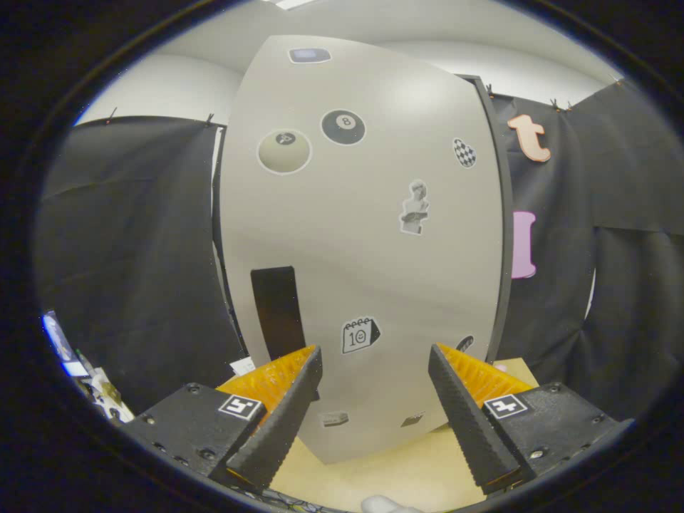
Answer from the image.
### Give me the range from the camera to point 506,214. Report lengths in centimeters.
28.2 cm

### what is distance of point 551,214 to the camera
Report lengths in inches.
24.3 in

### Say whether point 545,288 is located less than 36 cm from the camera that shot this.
No

